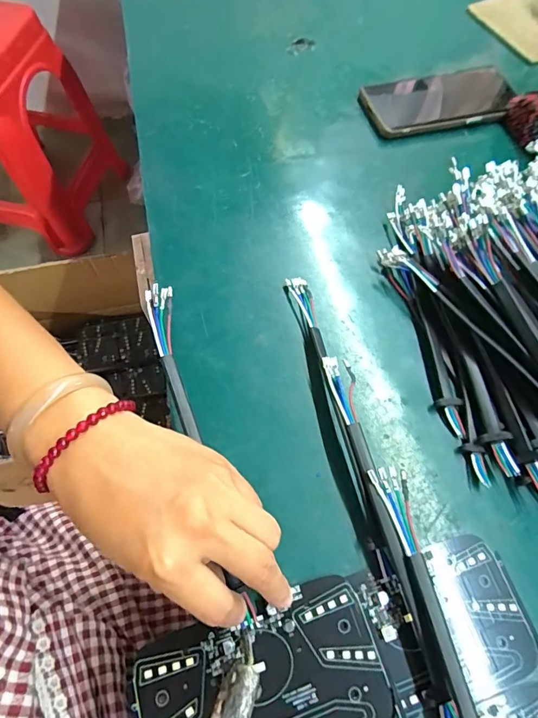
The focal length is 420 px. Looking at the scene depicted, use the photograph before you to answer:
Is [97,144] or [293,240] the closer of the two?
[293,240]

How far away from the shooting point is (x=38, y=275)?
0.73m

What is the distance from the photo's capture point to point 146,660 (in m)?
0.23

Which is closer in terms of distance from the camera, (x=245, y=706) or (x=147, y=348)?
(x=245, y=706)

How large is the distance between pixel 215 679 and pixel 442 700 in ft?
0.40

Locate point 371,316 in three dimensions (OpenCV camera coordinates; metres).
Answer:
(0.082, -0.034, 0.336)

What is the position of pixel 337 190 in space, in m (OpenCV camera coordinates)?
(0.064, -0.158, 0.393)

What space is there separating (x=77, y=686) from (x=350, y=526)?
231 millimetres

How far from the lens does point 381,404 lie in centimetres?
30.3

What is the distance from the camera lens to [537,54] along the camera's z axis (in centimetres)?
51.6

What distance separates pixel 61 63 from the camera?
1.01 meters

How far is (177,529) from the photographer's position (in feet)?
0.60

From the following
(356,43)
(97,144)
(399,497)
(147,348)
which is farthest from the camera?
(97,144)

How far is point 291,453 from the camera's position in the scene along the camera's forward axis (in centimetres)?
28.4

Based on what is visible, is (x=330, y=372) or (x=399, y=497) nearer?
(x=399, y=497)

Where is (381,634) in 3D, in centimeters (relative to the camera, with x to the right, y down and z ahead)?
(6.4, 15.7, 24.0)

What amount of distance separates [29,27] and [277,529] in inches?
46.77

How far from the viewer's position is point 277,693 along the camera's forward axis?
0.742 ft

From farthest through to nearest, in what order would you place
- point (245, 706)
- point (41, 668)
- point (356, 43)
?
point (356, 43), point (41, 668), point (245, 706)

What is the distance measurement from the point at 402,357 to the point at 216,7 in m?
0.50

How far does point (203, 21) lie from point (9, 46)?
26.91 inches

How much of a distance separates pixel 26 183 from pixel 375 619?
1.22 metres

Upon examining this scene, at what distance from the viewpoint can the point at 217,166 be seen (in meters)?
0.40
